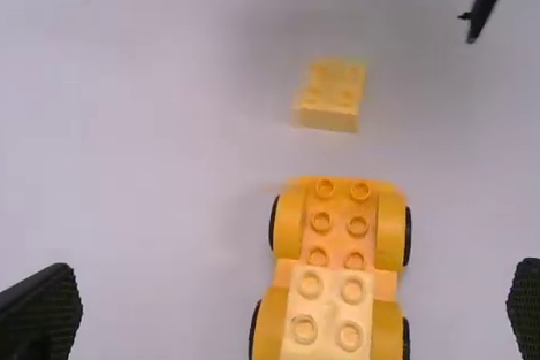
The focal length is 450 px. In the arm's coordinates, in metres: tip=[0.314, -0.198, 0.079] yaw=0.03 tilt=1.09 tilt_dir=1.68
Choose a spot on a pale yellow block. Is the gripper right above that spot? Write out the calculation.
Pale yellow block: at (326, 341)
Where the gripper would land: (332, 350)
Offset right in the picture ~ -0.002 m
Offset up in the picture ~ 0.003 m
Picture right, in the arm's axes = (cos(yaw), sin(yaw)) = (cos(0.03), sin(0.03)) = (1.000, 0.030)
Picture up, in the arm's axes = (-sin(yaw), cos(yaw)) = (-0.030, 1.000)
Move = offset right * picture right + offset up * picture up = -0.002 * (1.000, 0.030) + 0.003 * (-0.030, 1.000) = (-0.002, 0.003) m
Target = tip + move = (0.314, -0.198) + (-0.002, 0.003) = (0.312, -0.195) m
Length of the move = sqrt((-0.002)**2 + 0.003**2) = 0.004 m
Lined up (within 0.02 m)? 0.004 < 0.02, so yes
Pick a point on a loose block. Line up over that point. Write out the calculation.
Loose block: at (331, 93)
Where the gripper would land: (332, 350)
Offset right in the picture ~ 0.005 m
Offset up in the picture ~ 0.132 m
Picture right, in the arm's axes = (cos(yaw), sin(yaw)) = (cos(0.03), sin(0.03)) = (1.000, 0.030)
Picture up, in the arm's axes = (-sin(yaw), cos(yaw)) = (-0.030, 1.000)
Move = offset right * picture right + offset up * picture up = 0.005 * (1.000, 0.030) + 0.132 * (-0.030, 1.000) = (0.001, 0.132) m
Target = tip + move = (0.314, -0.198) + (0.001, 0.132) = (0.315, -0.066) m
Length of the move = sqrt(0.001**2 + 0.132**2) = 0.132 m
Lined up already (within 0.02 m)? 0.132 >= 0.02, so no
